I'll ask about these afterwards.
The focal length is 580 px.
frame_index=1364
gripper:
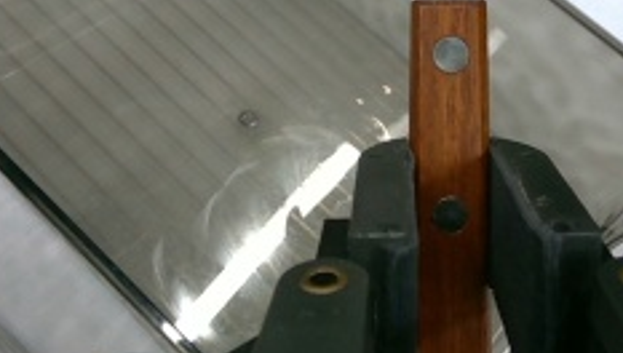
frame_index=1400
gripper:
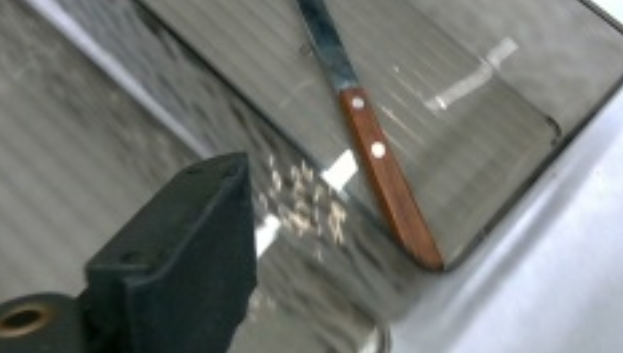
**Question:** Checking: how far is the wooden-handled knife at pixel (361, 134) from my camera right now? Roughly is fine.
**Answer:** about 28 centimetres

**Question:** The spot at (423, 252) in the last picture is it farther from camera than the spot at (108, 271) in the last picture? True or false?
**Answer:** true

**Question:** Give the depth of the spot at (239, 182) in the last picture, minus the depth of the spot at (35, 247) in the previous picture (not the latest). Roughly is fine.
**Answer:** -11 centimetres

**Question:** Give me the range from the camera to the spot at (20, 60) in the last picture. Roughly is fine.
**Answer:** about 29 centimetres

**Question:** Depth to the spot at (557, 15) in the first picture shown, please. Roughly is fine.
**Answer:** about 18 centimetres

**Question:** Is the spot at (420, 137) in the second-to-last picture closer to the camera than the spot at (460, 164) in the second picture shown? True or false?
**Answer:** true

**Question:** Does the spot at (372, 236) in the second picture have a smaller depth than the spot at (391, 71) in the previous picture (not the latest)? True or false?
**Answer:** true

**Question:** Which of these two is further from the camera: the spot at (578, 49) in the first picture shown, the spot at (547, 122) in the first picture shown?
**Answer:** the spot at (547, 122) in the first picture shown

